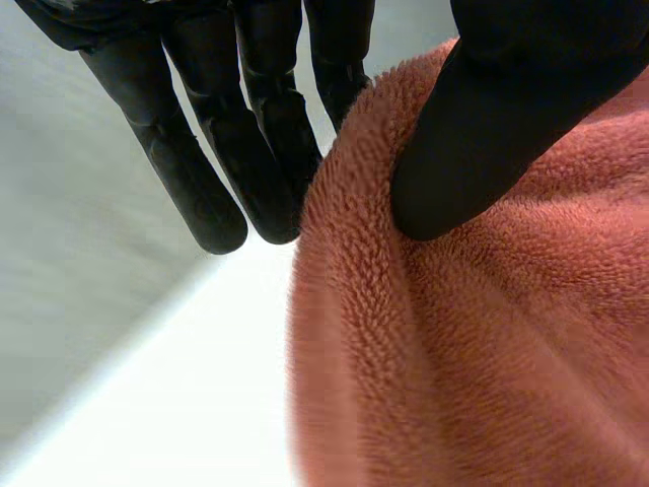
Q: I need to know which of point column 235, row 268 and point column 206, row 423 is farther from the camera. Tell me briefly.
A: Point column 235, row 268 is more distant.
Q: What's the z-distance of point column 101, row 244 from the camera, in m? Tell me briefly.
A: Maybe 0.612 m.
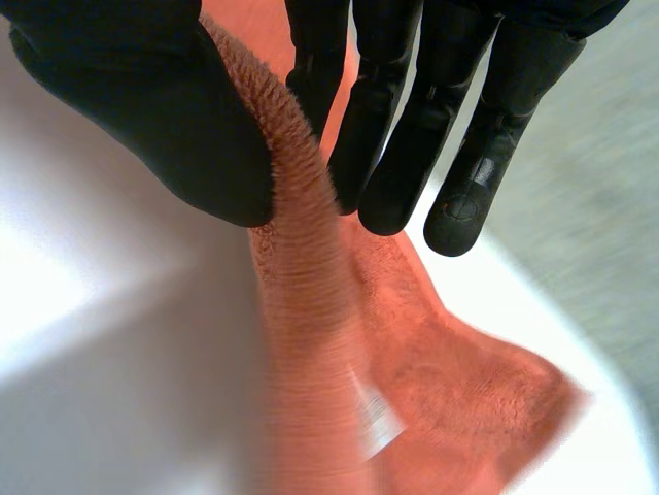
Q: I need to know which of point column 28, row 260 and point column 627, row 207 is farther from the camera. Tell me briefly.
A: Point column 627, row 207 is more distant.
Q: What's the z-distance of point column 645, row 352 from the camera, in m? Tell me briefly.
A: Maybe 0.593 m.
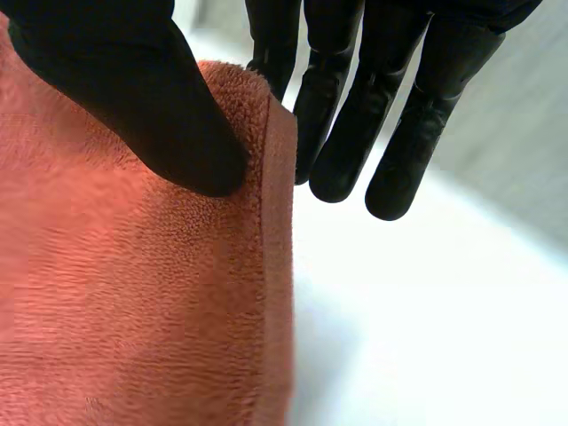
Q: I need to know which of point column 235, row 42 and point column 459, row 131 is farther from the camera. Tell me briefly.
A: Point column 235, row 42 is more distant.
Q: What's the z-distance of point column 484, row 142 from the camera, in m? Tell me briefly.
A: Maybe 0.628 m.
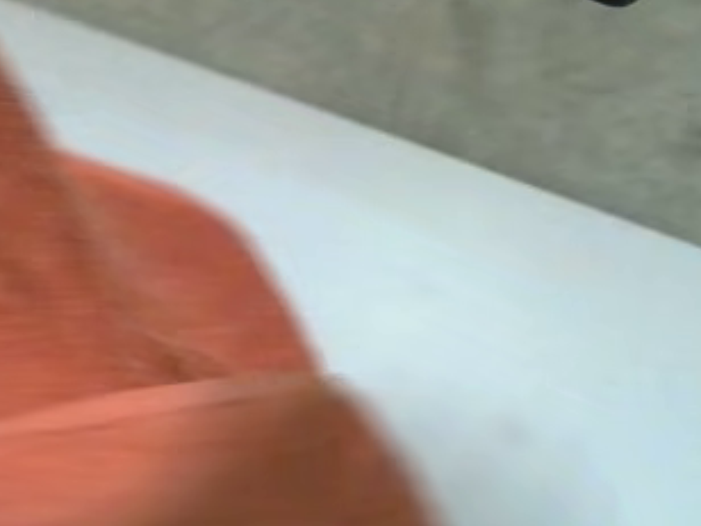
Q: I need to know which of point column 654, row 319 and point column 312, row 142 is farther from the camera. Tell me briefly.
A: Point column 312, row 142 is more distant.
Q: What's the z-distance of point column 440, row 381 from the camera, in m? Tell me briefly.
A: Maybe 0.488 m.
